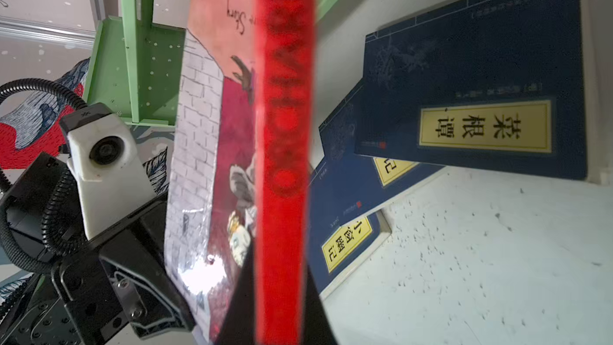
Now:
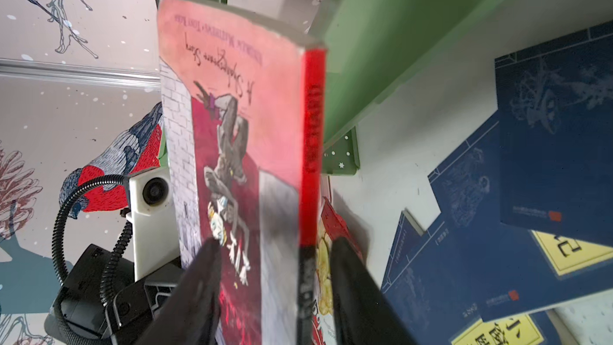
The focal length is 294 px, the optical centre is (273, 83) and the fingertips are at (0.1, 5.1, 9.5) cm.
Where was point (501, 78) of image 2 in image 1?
[367, 50]
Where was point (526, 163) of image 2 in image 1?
[373, 111]
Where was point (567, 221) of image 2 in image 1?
[388, 147]
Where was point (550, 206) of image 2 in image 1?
[381, 139]
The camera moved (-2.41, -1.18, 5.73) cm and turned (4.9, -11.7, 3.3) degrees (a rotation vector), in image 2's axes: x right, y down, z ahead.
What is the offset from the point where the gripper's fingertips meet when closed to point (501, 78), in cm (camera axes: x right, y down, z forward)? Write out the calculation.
Same point in image 1: (367, 50)
Lens distortion: small
With the camera's turn undone = (367, 50) rotated by (-4.9, 11.7, -3.3) degrees = (436, 66)
Parallax in x = 436 - 501 = -65 px
Pixels from centre = 436 - 273 = 163 px
Depth = (focal length * move right - pixels from centre * move ahead) / parallax = (294 * (-2.41) - 163 * 5.73) / (-65) = (-708.54 - 933.99) / (-65) = -1642.53 / (-65) = 25.3 cm
Right of the camera = (x - centre x) * depth / focal length = (501 - 273) * 25.3 / 294 = 19.6 cm
Down from the camera = (y - centre y) * depth / focal length = (78 - 83) * 25.3 / 294 = -0.4 cm
Offset = (right, down, depth) - fingertips = (19.6, -0.4, 25.3) - (0.1, 5.1, 9.5) = (19.5, -5.5, 15.8) cm
If I closed now, would that point be between the fingertips? no
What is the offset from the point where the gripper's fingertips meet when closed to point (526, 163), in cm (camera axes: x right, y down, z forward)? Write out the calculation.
Same point in image 1: (373, 111)
Lens distortion: small
With the camera's turn undone = (373, 111) rotated by (-4.9, 11.7, -3.3) degrees = (450, 132)
Parallax in x = 450 - 526 = -76 px
Pixels from centre = 450 - 273 = 177 px
Depth = (focal length * move right - pixels from centre * move ahead) / parallax = (294 * (-2.41) - 177 * 5.73) / (-76) = (-708.54 - 1014.21) / (-76) = -1722.75 / (-76) = 22.7 cm
Right of the camera: about 19.6 cm
Down from the camera: about 5.7 cm
Offset = (right, down, depth) - fingertips = (19.6, 5.7, 22.7) - (0.1, 5.1, 9.5) = (19.5, 0.6, 13.2) cm
If I closed now, would that point be between the fingertips? no
